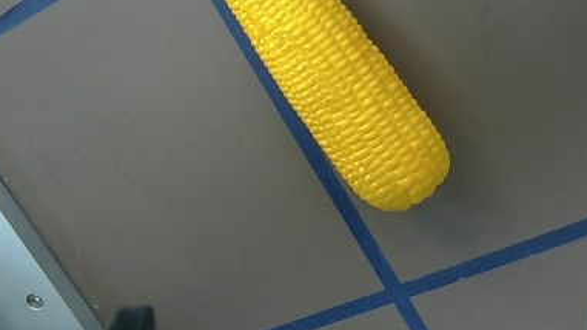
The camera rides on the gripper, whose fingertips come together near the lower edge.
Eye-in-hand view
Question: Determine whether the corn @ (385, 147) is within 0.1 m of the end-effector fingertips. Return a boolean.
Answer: false

